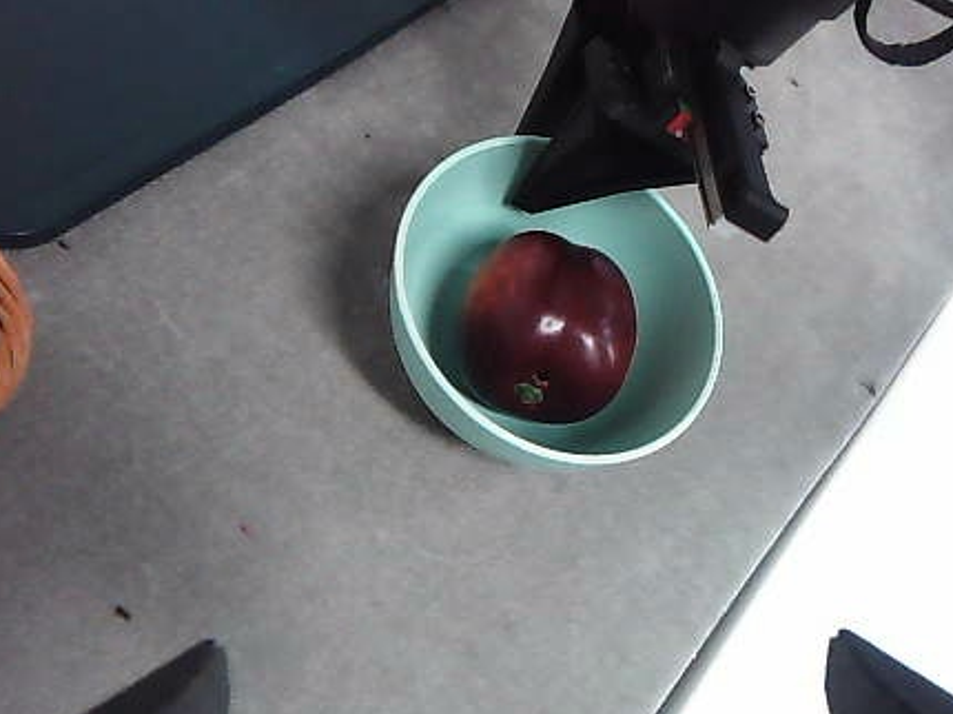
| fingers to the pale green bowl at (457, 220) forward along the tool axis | 10 inches |
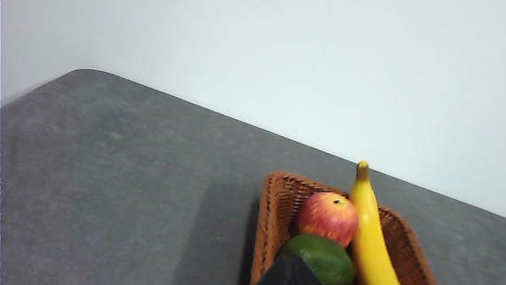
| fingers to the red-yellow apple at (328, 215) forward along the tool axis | 11 inches |
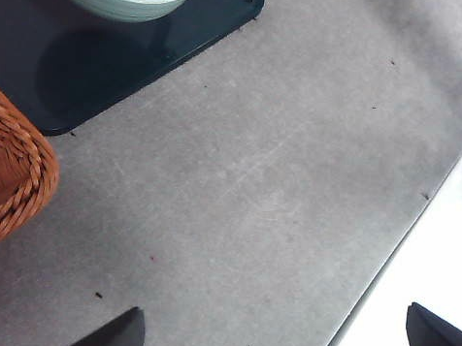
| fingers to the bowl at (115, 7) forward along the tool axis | 8 inches |
